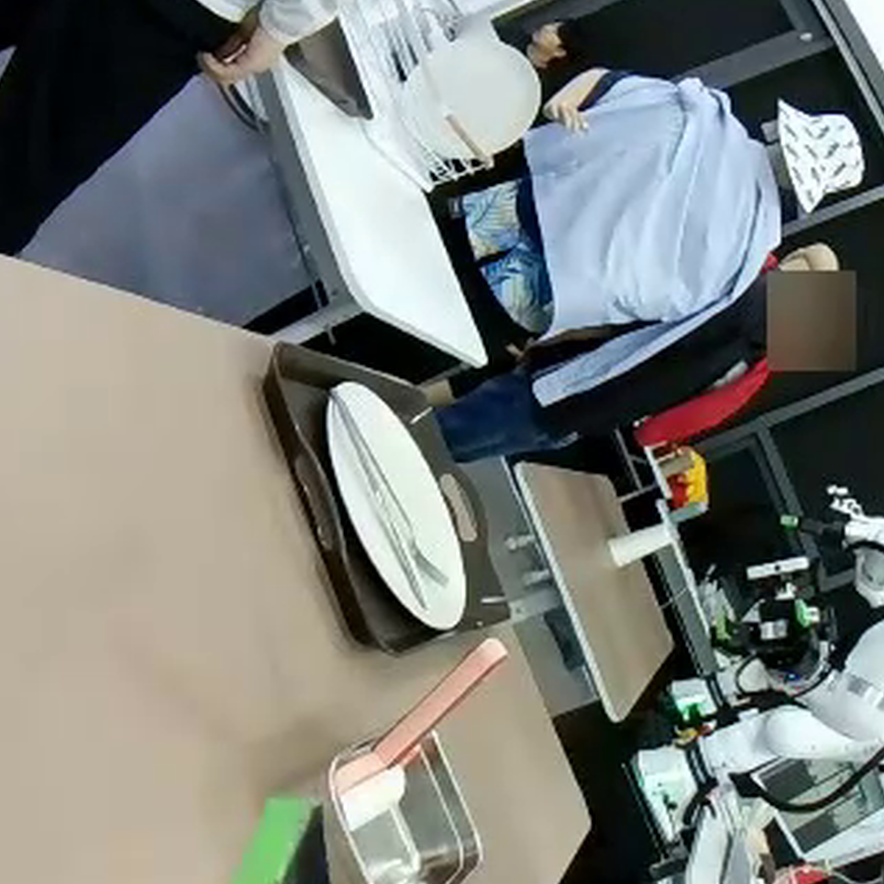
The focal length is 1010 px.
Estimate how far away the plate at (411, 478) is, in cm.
96.0
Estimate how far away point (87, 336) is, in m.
0.578
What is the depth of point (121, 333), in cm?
61.7
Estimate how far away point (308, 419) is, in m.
0.869
